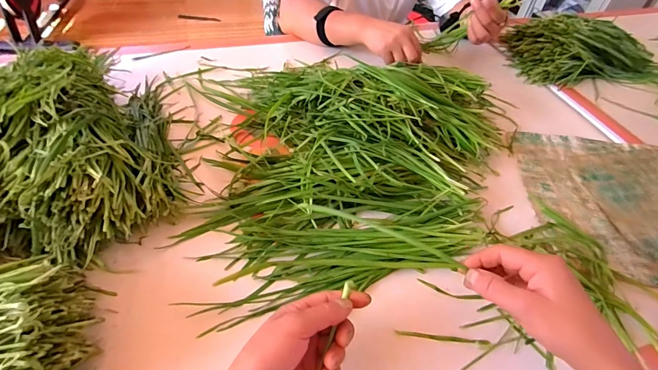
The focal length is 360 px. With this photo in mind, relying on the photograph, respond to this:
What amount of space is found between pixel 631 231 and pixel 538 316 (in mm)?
326

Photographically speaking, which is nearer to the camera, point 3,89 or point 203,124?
point 3,89

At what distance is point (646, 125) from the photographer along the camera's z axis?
2.105 feet

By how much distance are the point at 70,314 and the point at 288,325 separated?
214 millimetres

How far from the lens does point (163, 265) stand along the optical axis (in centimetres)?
40.9

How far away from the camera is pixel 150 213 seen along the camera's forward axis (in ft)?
1.397

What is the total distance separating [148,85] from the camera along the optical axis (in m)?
0.633

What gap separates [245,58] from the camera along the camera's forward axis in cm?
71.7

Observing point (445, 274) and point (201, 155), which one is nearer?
point (445, 274)

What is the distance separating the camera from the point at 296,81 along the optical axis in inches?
23.97

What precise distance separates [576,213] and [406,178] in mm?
243

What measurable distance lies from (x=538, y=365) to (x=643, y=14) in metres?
1.187

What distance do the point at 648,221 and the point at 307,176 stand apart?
47.2 cm

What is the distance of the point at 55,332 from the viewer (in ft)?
1.024

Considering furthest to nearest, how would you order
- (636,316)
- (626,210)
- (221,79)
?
(221,79) > (626,210) > (636,316)

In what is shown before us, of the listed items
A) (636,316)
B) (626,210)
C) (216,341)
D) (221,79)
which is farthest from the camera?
(221,79)

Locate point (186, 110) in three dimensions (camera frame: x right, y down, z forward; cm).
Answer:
(-23.7, -12.3, 59.6)

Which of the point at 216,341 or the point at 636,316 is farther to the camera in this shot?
the point at 636,316

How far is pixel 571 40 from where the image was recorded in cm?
69.4

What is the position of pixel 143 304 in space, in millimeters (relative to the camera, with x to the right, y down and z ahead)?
(-197, 127, 381)

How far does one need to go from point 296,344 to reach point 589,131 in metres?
0.632

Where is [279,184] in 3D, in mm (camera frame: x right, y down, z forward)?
(-66, 0, 480)

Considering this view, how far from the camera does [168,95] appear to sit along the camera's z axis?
617 mm
